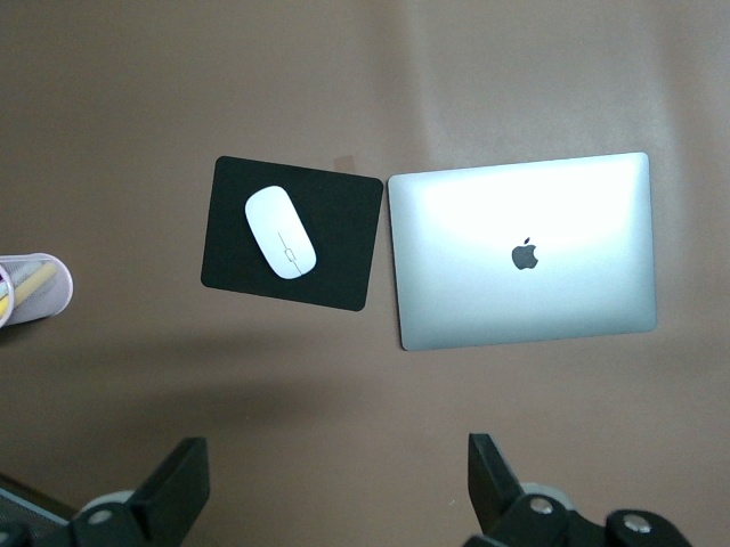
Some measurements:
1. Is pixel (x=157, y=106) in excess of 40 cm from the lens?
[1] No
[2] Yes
2
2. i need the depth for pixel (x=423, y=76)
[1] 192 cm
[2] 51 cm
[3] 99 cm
2
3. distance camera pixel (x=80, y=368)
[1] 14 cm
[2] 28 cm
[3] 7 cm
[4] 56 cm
4
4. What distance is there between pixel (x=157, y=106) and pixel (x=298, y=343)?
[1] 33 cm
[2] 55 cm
1
